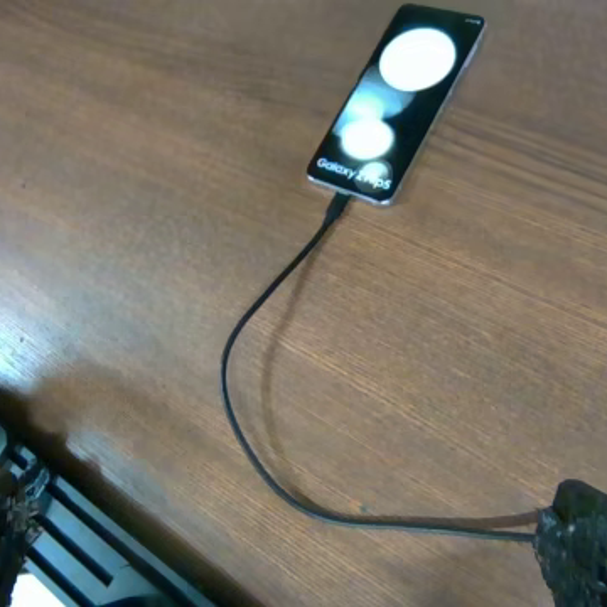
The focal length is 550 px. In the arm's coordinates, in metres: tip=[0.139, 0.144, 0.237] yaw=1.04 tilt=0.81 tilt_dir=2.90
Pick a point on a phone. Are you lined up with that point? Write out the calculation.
Phone: pixel (427, 42)
Where the gripper would land, going straight down: (413, 499)
Error right in the picture ≈ 0.033 m
Error up in the picture ≈ 0.330 m
Picture right, in the arm's axes = (cos(yaw), sin(yaw)) = (cos(1.04), sin(1.04)) = (0.506, 0.862)
Picture up, in the arm's axes = (-sin(yaw), cos(yaw)) = (-0.862, 0.506)
Move = error right * picture right + error up * picture up = 0.033 * (0.506, 0.862) + 0.330 * (-0.862, 0.506) = (-0.268, 0.195) m
Goal = tip + move = (0.139, 0.144) + (-0.268, 0.195) = (-0.129, 0.339) m
Distance to move = sqrt((-0.268)^2 + 0.195^2) = 0.331 m
Lined up (within 0.02 m)? 0.331 >= 0.02, so no
